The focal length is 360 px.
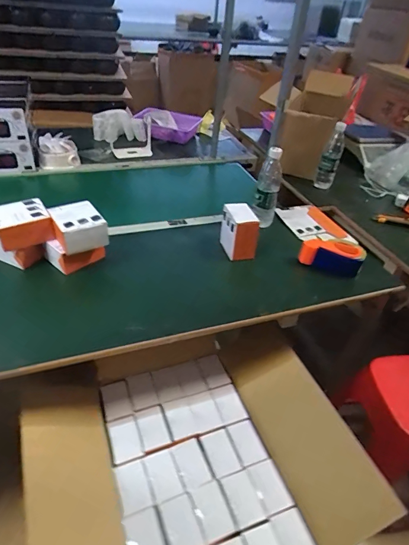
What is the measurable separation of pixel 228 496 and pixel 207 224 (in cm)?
64.6

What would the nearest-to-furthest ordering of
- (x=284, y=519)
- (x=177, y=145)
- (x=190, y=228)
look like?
(x=284, y=519)
(x=190, y=228)
(x=177, y=145)

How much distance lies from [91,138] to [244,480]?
1259mm

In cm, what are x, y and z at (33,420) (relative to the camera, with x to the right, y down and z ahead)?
(-34.5, 29.8, 73.4)

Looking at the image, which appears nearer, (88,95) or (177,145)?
(177,145)

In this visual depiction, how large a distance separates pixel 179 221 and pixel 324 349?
0.987 meters

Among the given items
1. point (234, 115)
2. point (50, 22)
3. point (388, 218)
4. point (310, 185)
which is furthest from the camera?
point (234, 115)

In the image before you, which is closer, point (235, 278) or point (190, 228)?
point (235, 278)

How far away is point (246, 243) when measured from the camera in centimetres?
89.2

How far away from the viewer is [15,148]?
3.726ft

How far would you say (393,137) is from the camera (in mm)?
1399

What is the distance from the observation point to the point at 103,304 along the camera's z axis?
96.9cm

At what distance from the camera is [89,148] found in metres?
1.320

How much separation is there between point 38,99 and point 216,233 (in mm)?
1288

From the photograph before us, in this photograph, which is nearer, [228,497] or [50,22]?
[228,497]

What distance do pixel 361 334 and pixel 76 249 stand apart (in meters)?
1.299

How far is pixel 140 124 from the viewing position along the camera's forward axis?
1.425 metres

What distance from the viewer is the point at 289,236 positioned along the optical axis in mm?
1050

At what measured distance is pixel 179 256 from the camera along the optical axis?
3.256 feet

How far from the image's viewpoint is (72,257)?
2.653ft

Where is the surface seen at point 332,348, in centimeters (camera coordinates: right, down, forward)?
(58.8, 34.8, 167.6)

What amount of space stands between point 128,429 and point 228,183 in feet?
3.079

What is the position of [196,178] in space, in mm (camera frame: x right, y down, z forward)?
(-32, -380, 1473)
